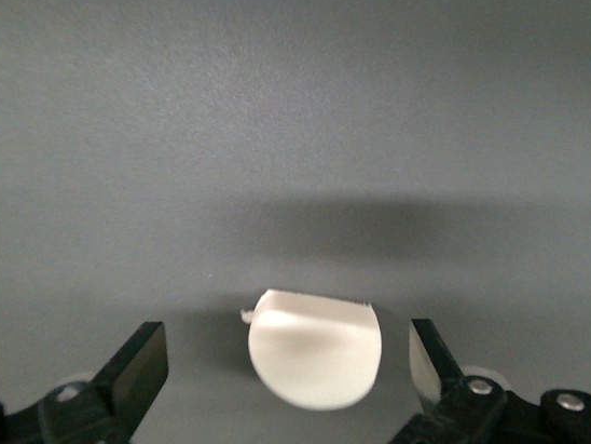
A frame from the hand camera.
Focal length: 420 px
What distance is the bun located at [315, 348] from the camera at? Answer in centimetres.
19.0
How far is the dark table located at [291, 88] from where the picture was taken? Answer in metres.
0.202
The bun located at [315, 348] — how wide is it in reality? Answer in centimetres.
6.1
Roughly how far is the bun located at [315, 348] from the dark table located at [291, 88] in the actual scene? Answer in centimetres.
12.2
